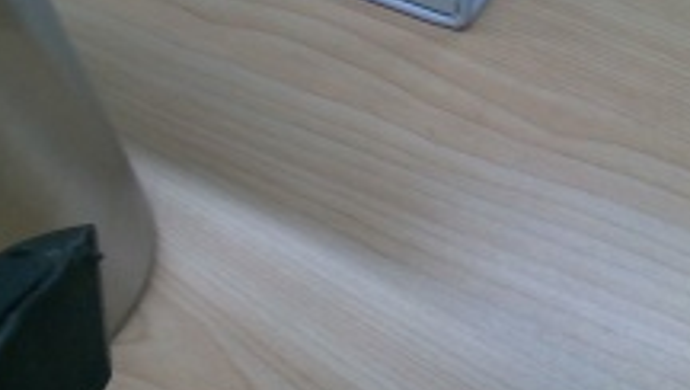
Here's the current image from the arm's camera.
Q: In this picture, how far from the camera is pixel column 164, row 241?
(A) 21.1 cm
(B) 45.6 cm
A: (A)
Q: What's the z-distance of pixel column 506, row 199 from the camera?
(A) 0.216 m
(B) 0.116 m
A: (A)
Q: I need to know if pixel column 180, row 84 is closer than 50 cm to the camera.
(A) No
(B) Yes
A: (B)
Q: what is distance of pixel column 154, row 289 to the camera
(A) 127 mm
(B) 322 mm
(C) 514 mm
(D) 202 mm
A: (D)
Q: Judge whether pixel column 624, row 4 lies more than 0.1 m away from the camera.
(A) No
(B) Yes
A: (B)
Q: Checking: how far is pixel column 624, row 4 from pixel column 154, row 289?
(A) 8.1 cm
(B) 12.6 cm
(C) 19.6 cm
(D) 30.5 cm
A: (C)
